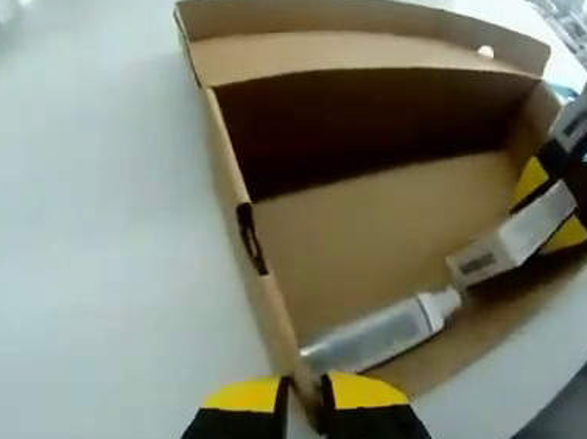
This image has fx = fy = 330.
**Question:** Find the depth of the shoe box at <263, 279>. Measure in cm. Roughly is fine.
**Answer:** 11 cm

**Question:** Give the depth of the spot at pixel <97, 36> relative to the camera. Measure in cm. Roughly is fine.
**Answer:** 26 cm

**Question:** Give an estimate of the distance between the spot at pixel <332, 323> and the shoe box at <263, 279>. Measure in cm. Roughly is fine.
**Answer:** 10 cm

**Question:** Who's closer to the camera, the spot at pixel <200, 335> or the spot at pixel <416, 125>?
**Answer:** The spot at pixel <200, 335>

